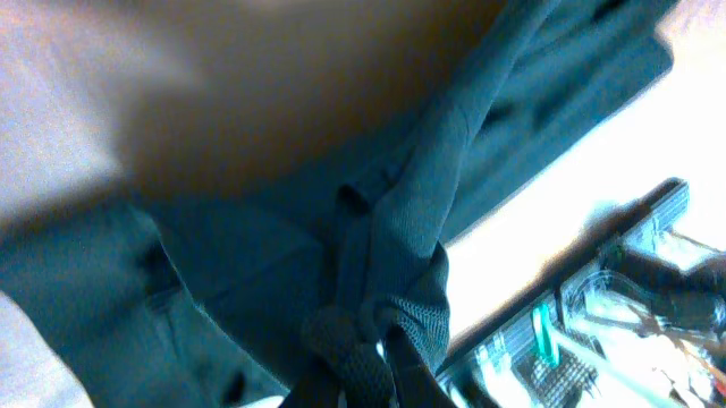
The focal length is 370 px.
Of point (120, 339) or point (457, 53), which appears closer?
point (120, 339)

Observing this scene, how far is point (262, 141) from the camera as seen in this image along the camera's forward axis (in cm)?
25.6

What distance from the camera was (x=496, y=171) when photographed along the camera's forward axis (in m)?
0.35

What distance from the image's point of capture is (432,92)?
0.31 m

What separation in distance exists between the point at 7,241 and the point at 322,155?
193 mm

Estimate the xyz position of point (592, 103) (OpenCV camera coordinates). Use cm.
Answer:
(24.4, -10.9, 39.2)

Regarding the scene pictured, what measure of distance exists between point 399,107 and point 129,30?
0.19 meters

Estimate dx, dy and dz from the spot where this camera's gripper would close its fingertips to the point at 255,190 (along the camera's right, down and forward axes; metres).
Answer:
(-0.077, -0.044, 0.167)

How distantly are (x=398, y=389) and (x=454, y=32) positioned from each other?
0.31 metres

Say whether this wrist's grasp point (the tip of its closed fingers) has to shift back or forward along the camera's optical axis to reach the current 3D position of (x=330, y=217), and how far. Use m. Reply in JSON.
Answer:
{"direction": "forward", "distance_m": 0.175}

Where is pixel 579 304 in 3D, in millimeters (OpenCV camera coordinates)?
(269, 125, 460)

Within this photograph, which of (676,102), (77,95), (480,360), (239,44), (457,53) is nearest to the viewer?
(77,95)

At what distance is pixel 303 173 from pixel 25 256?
16.8 centimetres

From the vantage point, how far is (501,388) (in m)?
0.43

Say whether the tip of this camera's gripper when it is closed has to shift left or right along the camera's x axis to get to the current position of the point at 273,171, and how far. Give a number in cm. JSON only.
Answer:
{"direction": "left", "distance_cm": 6.5}

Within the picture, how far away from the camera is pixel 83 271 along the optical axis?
0.22 metres

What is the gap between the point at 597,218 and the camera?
0.48 metres

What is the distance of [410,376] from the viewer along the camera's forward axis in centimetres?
6.4

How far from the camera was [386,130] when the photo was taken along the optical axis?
0.30m

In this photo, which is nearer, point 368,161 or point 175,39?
point 175,39

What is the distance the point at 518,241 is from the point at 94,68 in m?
0.41

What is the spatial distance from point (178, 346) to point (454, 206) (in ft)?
0.81

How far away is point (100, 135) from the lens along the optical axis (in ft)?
0.70

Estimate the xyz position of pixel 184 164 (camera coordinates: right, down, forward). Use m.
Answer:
(-0.117, -0.026, 0.237)

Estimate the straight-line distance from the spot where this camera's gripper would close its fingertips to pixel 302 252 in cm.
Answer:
16.6

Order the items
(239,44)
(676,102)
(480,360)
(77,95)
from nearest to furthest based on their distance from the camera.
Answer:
(77,95)
(239,44)
(480,360)
(676,102)
